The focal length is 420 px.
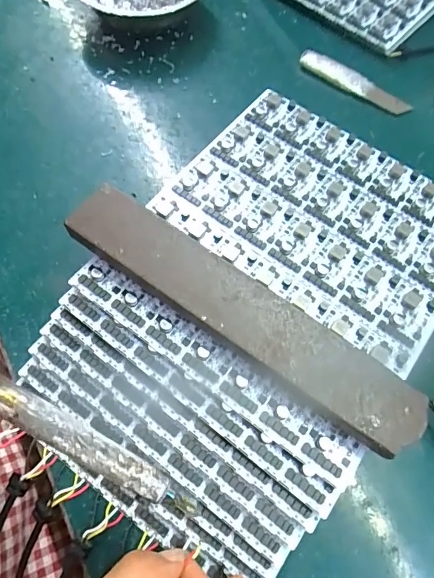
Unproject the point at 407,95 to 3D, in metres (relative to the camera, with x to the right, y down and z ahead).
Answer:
(0.168, -0.171, 0.368)

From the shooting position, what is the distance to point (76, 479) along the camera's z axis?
233 millimetres

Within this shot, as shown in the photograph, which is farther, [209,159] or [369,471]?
[209,159]

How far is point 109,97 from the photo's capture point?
1.173 ft

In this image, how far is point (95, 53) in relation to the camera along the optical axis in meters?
0.378

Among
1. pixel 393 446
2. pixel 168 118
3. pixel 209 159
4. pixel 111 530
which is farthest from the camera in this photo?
pixel 168 118

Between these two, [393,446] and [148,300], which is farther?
[148,300]

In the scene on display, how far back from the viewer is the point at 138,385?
0.738 ft

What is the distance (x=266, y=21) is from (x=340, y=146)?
194 mm

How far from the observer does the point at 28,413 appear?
0.149 meters

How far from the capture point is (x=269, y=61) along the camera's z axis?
379 millimetres

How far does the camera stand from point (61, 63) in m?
0.375

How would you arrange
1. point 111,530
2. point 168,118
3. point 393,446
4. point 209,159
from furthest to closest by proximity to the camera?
1. point 168,118
2. point 209,159
3. point 111,530
4. point 393,446

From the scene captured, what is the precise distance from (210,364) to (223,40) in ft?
1.043

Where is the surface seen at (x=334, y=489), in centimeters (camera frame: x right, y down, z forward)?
(5.6, 9.6, 20.0)

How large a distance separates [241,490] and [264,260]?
0.405 feet

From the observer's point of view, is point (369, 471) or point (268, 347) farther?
point (369, 471)

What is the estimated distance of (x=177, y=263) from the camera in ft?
0.712

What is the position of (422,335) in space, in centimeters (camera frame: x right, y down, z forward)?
(11.3, 2.5, 23.0)

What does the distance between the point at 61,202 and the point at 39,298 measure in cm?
7.7

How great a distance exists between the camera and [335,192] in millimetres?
265

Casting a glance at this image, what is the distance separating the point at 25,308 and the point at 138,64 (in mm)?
235

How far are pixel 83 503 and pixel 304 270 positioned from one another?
0.180 metres
